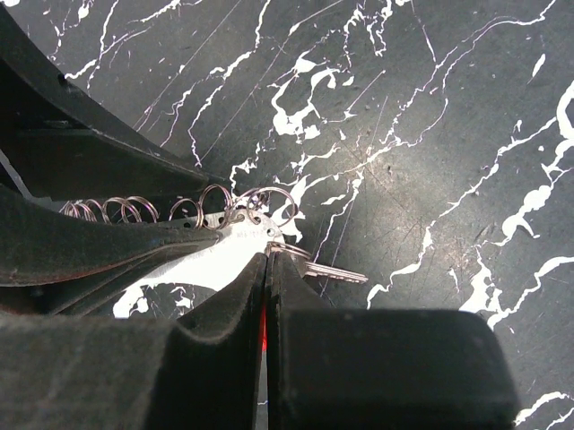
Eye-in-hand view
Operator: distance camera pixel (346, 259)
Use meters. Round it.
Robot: It's roughly 0.18 m from the lens.
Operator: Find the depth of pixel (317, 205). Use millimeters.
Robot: Estimated at 179 mm.
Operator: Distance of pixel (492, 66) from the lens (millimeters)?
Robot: About 162 mm from the camera.
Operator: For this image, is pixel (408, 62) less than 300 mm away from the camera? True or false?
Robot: true
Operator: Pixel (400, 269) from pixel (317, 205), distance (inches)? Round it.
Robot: My estimate is 2 in.
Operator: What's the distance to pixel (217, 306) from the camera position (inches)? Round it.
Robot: Around 3 in.
